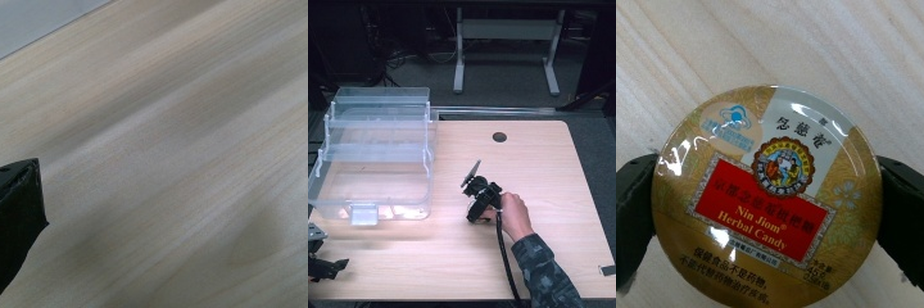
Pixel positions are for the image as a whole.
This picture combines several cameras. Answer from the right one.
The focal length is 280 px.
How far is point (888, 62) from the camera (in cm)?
10.2
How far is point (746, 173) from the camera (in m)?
0.071
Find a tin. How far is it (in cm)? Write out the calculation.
Location: (766, 195)
Opposite edges: (652, 196), (880, 196)
Span in the image = 880 - 652 = 228 px
Actual span ≈ 6.0 cm
Distance = focal length · actual span / span in the image = 280 · 6.0 / 228 = 7.4 cm
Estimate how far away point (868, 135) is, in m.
0.105
